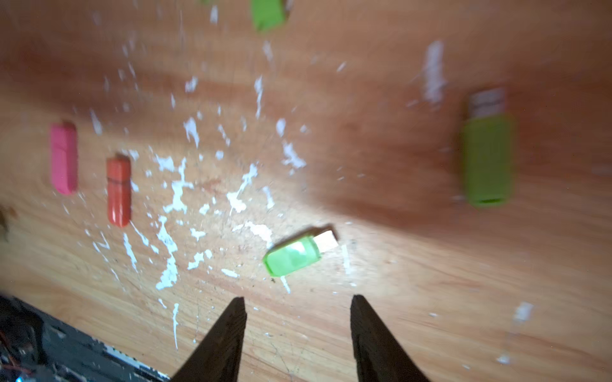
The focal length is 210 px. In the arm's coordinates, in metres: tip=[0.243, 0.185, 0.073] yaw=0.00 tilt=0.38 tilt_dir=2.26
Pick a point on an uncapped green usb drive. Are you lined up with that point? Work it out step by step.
Uncapped green usb drive: at (293, 256)
Going straight down, the gripper lands at: (322, 247)
Gap right in the image ≈ -0.019 m
Gap up in the image ≈ -0.006 m
Image right, in the arm's axes = (cos(yaw), sin(yaw)) = (cos(0.00), sin(0.00)) = (1.000, 0.000)
Image up, in the arm's axes = (-sin(yaw), cos(yaw)) = (0.000, 1.000)
Move = gap right × image right + gap up × image up = -0.019 × (1.000, 0.000) + (-0.006) × (0.000, 1.000) = (-0.019, -0.006) m
Goal = tip + move = (0.243, 0.185) + (-0.019, -0.006) = (0.224, 0.179) m
Distance to move = √((-0.019)² + (-0.006)²) = 0.01992 m
Lined up (within 0.02 m)? 0.01992 < 0.02, so yes
